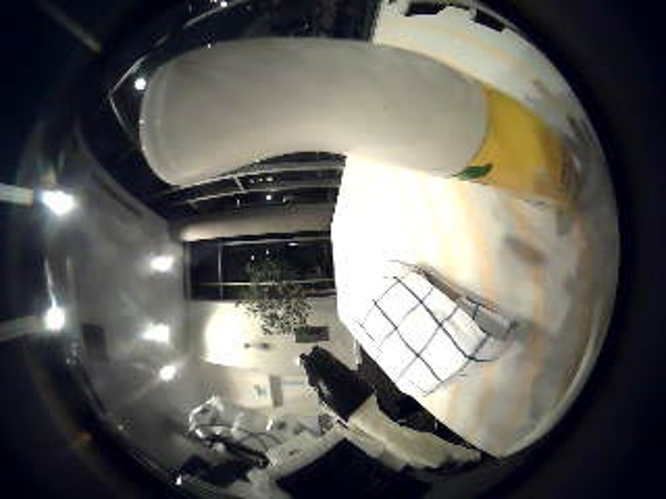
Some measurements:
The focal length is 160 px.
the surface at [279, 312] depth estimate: 226 centimetres
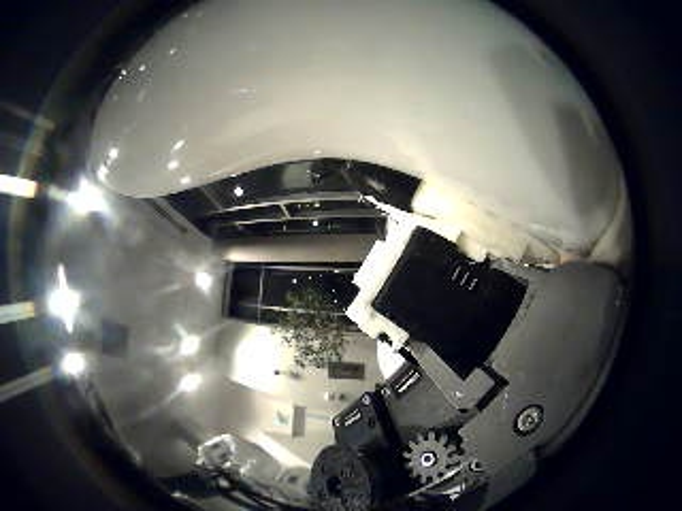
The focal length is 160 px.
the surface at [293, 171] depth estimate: 241 centimetres
